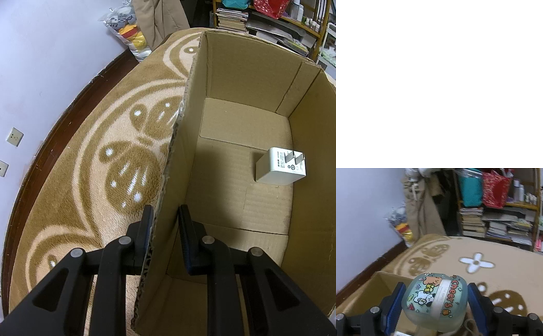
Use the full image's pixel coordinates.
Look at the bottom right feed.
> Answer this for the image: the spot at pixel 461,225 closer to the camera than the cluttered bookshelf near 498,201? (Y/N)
N
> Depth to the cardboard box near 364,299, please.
21.4 cm
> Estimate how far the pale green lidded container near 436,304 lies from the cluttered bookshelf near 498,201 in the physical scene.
89.7 cm
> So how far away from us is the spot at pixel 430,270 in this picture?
39.3 cm
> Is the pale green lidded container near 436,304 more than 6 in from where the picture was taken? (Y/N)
N
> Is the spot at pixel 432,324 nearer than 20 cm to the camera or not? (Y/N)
Y
